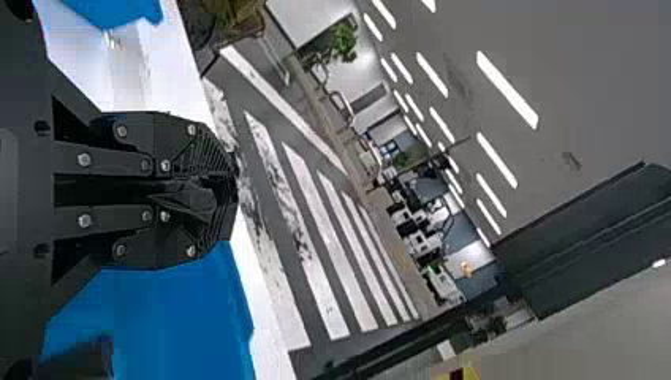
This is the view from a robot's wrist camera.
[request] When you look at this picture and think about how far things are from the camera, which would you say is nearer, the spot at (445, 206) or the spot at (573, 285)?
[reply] spot at (573, 285)
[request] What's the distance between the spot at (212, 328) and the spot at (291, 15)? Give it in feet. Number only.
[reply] 26.2
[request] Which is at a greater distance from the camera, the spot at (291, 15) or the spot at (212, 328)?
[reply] spot at (291, 15)
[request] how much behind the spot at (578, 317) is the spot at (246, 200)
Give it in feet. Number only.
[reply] 1.8
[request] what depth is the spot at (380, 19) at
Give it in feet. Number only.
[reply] 22.8
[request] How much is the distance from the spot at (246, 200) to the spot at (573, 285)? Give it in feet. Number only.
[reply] 6.2
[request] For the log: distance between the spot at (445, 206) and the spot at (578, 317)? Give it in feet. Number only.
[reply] 23.6
